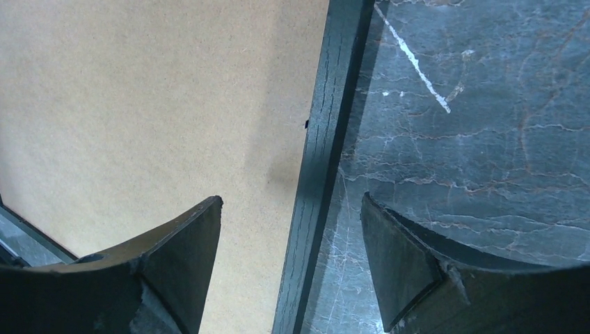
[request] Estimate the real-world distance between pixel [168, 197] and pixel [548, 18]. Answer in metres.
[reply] I'd say 0.228 m.
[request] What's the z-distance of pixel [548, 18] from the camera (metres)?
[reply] Its depth is about 0.105 m.
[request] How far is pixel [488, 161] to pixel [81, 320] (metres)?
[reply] roughly 0.144 m
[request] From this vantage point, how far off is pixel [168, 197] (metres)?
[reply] Around 0.221 m.
